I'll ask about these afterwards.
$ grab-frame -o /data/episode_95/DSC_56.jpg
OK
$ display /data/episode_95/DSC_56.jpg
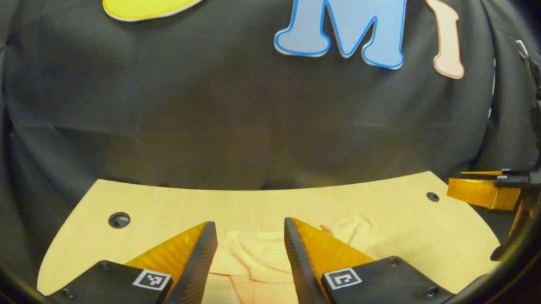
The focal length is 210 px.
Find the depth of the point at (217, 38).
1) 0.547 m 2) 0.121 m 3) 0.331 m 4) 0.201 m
3)
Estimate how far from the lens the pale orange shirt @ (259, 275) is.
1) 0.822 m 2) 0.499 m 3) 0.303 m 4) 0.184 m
3)
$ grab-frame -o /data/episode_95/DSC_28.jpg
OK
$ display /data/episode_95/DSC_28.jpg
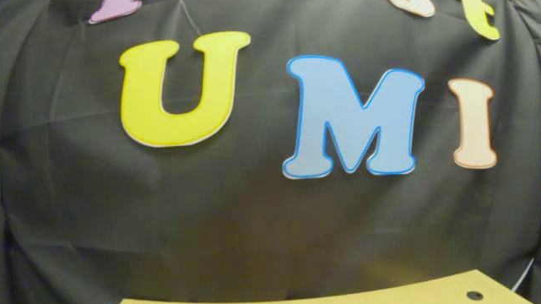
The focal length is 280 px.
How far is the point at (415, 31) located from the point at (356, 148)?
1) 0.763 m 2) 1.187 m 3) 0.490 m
3)
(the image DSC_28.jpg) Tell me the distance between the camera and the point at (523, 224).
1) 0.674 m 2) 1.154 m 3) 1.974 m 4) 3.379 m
1)
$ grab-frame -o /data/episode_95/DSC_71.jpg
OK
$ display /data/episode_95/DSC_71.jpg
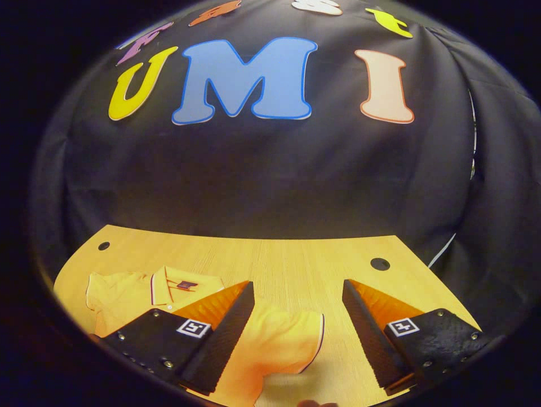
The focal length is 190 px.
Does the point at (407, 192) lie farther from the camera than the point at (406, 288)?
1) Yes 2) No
1)
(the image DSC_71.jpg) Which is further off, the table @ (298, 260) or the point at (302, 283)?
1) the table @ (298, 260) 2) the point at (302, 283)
1)
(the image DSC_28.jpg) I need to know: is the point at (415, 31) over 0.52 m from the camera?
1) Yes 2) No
1)
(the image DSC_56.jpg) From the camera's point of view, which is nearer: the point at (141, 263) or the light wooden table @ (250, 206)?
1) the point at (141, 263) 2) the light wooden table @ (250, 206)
1)
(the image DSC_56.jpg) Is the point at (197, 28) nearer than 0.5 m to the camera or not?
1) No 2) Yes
2)
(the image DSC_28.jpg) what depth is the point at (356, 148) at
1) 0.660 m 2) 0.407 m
1)
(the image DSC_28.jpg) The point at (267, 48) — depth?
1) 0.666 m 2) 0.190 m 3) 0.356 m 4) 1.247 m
1)
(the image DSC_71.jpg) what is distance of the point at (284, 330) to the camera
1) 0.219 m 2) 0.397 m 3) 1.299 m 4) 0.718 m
1)
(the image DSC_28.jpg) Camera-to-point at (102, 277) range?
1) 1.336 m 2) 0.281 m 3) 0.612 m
3)
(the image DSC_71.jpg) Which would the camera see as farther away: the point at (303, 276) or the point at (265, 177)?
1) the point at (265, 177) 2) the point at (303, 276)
1)
